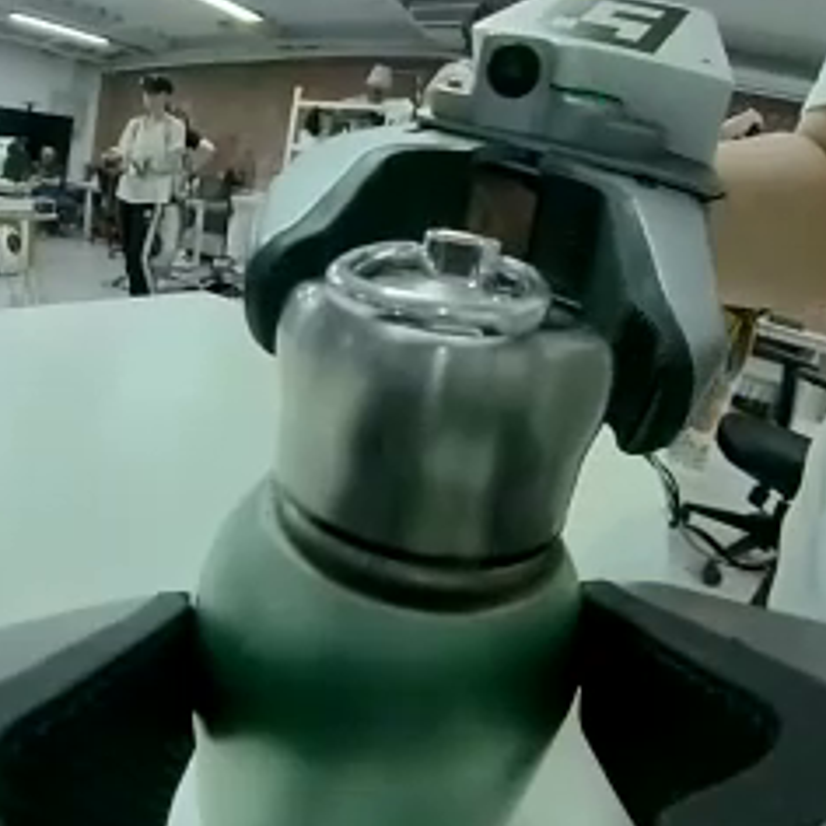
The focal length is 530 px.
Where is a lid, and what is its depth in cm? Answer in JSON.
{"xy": [439, 407], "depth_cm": 7.2}
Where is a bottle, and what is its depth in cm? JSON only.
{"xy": [386, 600], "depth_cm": 7.8}
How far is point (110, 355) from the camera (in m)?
0.425
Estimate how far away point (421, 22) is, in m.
4.039
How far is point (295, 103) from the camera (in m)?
4.443
